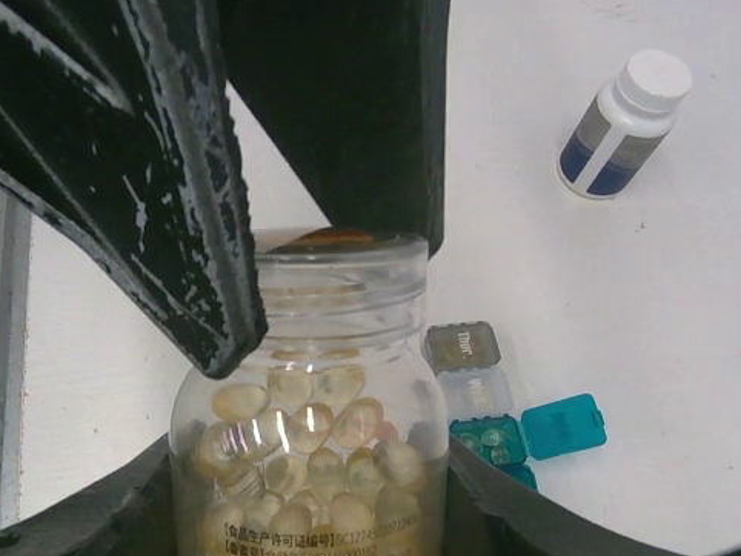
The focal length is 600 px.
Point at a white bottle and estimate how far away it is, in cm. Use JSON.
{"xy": [631, 115], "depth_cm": 35.9}
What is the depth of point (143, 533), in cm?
9.3
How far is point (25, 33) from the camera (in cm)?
7.5
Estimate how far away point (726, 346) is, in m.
0.378
